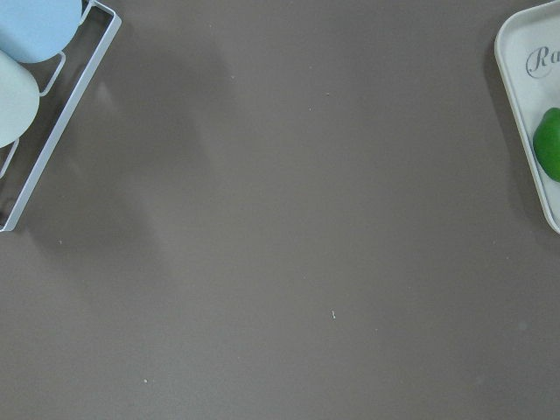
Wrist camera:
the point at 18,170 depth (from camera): 375 millimetres.
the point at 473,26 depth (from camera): 379 millimetres.
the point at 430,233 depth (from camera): 379 millimetres.
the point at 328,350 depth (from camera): 379 millimetres.
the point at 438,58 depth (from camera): 379 millimetres.
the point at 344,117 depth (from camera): 378 millimetres.
